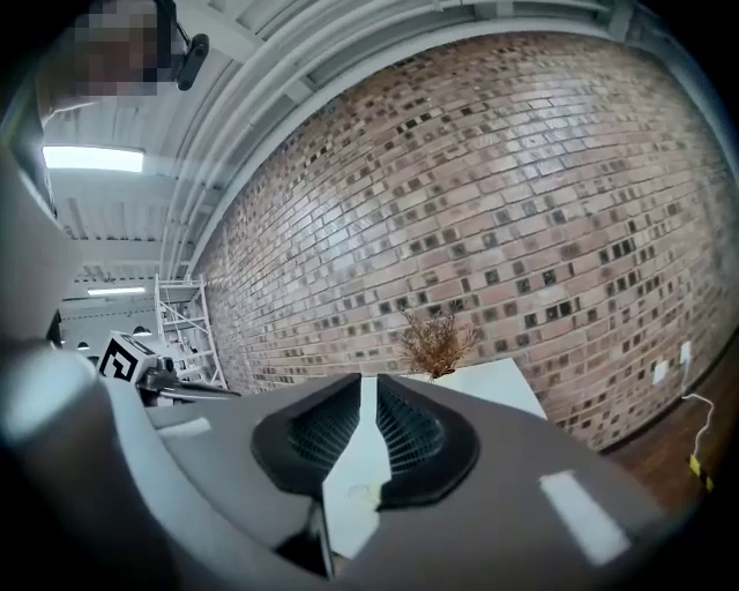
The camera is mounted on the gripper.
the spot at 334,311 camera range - 806 mm
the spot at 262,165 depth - 1079 mm
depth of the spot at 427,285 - 612 mm
